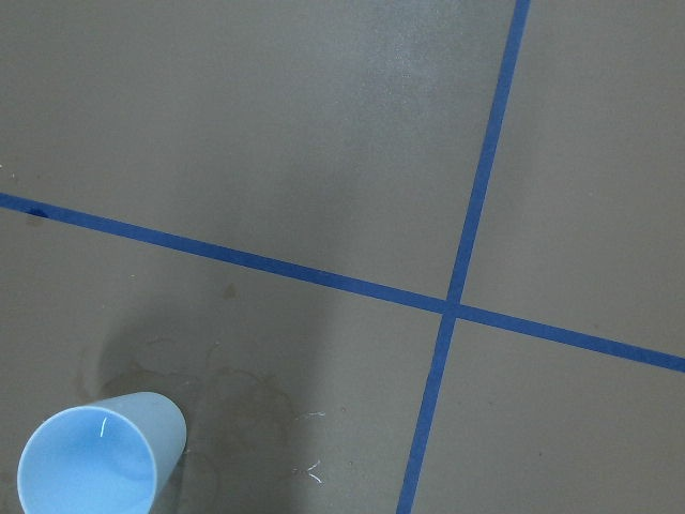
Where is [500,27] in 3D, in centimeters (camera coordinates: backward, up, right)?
(-35.3, 16.3, 11.3)

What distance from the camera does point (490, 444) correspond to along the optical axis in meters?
0.342

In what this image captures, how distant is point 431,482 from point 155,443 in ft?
0.610

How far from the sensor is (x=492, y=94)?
0.351m

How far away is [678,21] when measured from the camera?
35.1 centimetres

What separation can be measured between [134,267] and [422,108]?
23.3cm

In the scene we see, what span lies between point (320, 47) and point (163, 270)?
194mm

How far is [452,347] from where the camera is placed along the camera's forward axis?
13.59 inches

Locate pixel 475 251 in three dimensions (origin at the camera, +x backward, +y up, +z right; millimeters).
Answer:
(-347, 3, 94)

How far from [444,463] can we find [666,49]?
1.090 feet

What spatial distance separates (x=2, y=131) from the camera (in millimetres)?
355

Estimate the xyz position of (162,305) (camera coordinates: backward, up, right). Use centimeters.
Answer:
(-34.8, -3.6, -12.7)

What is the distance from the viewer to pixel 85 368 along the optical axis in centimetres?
34.8

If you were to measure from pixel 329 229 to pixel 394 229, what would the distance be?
0.151 feet

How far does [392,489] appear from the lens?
13.47 inches

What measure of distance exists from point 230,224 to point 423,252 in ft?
0.452

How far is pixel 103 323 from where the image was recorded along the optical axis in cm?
34.9

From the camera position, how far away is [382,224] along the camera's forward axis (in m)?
0.349
